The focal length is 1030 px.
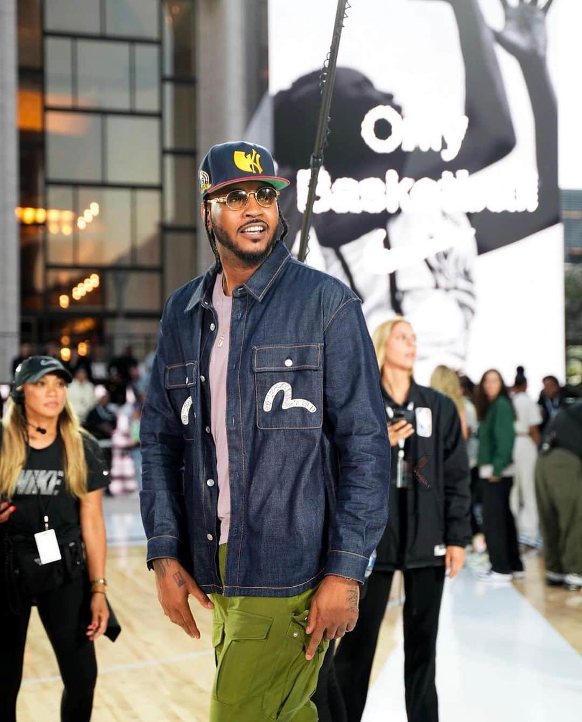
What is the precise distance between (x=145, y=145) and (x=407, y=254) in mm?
13803

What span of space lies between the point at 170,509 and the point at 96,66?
1025 inches

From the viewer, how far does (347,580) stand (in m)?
2.20

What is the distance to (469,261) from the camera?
15539 mm

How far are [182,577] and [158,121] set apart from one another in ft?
85.9

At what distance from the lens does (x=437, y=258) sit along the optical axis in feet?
50.7

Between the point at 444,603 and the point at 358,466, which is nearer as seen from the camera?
the point at 358,466

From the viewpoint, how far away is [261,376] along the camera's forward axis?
2.29 meters

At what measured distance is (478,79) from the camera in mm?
15430

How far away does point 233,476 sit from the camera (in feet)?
7.51

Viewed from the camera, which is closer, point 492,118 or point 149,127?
point 492,118

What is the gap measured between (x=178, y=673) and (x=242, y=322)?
3.85 meters

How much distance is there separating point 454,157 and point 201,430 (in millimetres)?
13666

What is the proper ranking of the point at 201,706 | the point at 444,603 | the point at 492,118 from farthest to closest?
the point at 492,118 → the point at 444,603 → the point at 201,706

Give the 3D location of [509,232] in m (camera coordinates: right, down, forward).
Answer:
(3.31, -1.95, 15.61)

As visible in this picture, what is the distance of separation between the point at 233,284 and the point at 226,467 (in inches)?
17.5

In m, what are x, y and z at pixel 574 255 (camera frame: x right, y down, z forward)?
(13.02, -4.83, 47.22)

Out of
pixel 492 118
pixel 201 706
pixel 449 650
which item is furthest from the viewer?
pixel 492 118

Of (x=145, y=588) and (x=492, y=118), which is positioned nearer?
(x=145, y=588)

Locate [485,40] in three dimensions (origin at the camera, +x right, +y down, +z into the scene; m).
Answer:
(2.93, -4.83, 15.49)

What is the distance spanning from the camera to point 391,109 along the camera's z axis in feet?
50.3

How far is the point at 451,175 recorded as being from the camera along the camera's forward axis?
609 inches

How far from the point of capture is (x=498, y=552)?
8688mm
